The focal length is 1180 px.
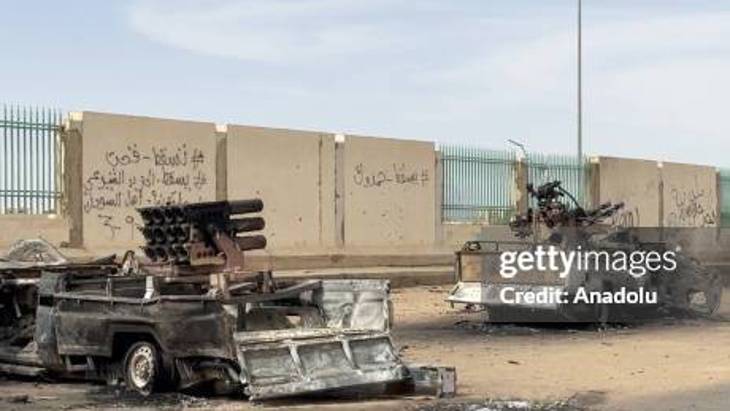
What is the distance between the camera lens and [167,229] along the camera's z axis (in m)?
12.8

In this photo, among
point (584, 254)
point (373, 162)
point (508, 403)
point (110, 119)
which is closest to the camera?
point (508, 403)

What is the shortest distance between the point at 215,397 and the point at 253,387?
83 cm

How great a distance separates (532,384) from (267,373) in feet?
11.1

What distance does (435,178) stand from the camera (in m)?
31.5

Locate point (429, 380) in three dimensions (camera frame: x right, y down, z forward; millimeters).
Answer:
(636, 1726, 11679)

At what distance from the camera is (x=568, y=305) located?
18.9 meters

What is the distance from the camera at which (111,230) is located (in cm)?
2295

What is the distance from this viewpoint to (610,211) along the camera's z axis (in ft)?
69.3

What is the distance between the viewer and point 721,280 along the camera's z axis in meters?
23.0

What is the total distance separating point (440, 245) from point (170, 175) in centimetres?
982

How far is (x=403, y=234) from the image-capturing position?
1188 inches

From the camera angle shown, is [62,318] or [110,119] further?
[110,119]

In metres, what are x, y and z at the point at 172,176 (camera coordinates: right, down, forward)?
(-3.92, -0.58, 24.05)

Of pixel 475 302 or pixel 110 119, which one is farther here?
pixel 110 119

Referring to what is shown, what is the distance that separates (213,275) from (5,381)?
11.0 ft

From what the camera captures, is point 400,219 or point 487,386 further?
point 400,219

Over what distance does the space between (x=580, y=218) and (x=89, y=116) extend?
940 cm

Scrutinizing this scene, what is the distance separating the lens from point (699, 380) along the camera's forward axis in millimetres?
13226

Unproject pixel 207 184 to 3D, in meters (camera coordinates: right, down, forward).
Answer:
(-3.31, -0.43, 24.79)

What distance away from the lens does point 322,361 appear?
36.8 feet

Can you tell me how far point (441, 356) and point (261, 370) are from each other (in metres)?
5.33

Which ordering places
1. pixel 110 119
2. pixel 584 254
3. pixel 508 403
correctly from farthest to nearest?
1. pixel 110 119
2. pixel 584 254
3. pixel 508 403
